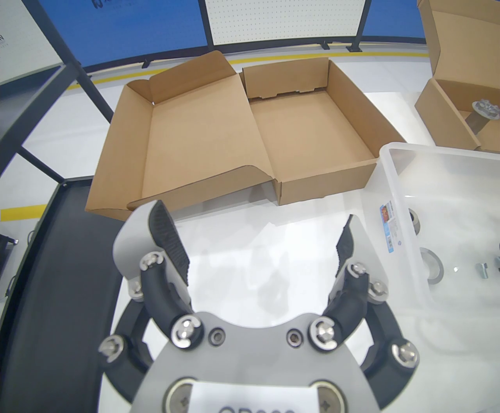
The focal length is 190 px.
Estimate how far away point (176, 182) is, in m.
0.279
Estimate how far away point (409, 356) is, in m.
0.060
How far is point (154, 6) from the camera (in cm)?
111.9
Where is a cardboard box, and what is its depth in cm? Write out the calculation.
Position in the image: (188, 138)
Endpoints: (105, 141), (381, 115)
Apparent size = √((381 - 105)² + (141 - 115)²) = 277 px
Physical size ≈ 43.9 cm
Depth = focal length · physical size / apparent size = 190 · 43.9 / 277 = 30.1 cm
